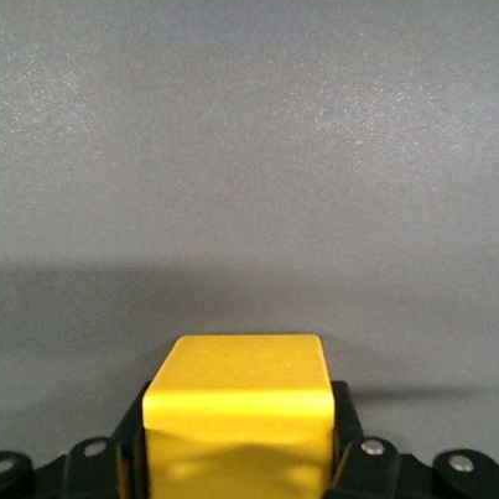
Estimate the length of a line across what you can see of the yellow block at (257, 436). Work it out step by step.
Physical size ~ 4.8 cm
Endpoints: (146, 436), (331, 436)
Size in the image = 331 - 146 = 185 px
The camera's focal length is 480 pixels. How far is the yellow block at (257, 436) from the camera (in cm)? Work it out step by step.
Depth = focal length * physical size / size in the image = 480 * 4.8 / 185 = 12.5 cm
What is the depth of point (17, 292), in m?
0.167
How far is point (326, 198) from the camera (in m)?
0.168
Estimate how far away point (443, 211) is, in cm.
17.0
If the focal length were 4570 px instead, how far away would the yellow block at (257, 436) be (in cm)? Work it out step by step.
Depth = focal length * physical size / size in the image = 4570 * 4.8 / 185 = 118.6 cm
